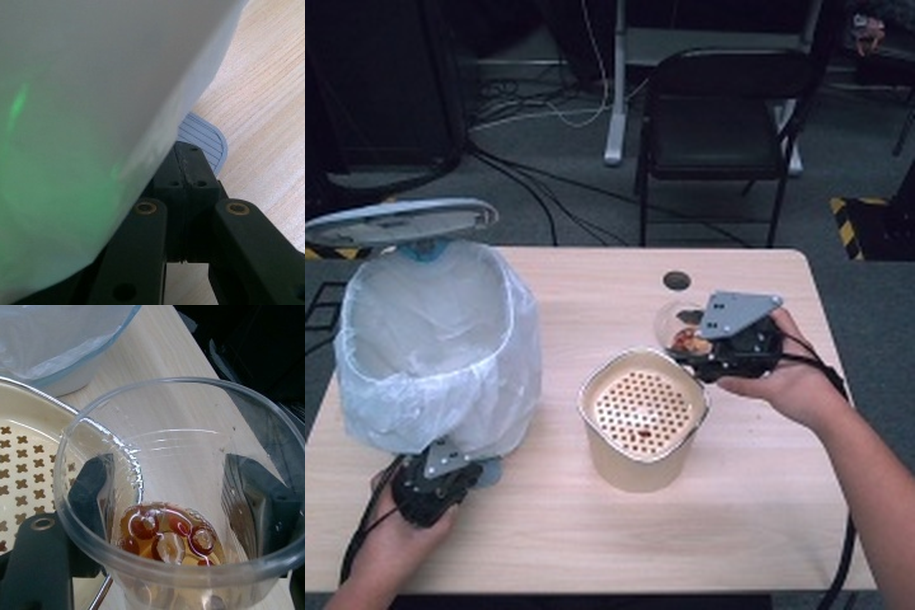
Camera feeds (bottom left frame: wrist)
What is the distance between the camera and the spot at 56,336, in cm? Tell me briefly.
Looks like 23.1 centimetres.
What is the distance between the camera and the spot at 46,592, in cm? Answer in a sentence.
The depth is 4.9 centimetres.
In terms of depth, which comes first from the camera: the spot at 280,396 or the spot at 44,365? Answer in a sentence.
The closer one is the spot at 44,365.
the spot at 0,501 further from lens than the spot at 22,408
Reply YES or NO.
NO
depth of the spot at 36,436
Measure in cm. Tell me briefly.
Estimated at 19.1 centimetres.
